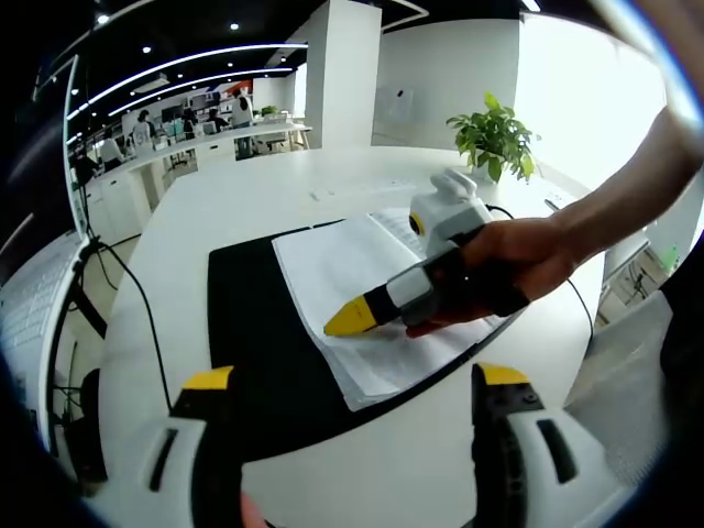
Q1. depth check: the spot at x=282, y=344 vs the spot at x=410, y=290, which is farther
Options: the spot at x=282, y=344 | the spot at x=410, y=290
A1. the spot at x=282, y=344

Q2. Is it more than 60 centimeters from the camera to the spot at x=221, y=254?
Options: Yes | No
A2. No

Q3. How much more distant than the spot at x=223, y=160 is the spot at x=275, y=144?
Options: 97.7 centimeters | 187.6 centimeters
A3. 187.6 centimeters

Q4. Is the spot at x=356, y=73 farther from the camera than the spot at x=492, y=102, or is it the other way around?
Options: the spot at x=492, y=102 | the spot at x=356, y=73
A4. the spot at x=356, y=73

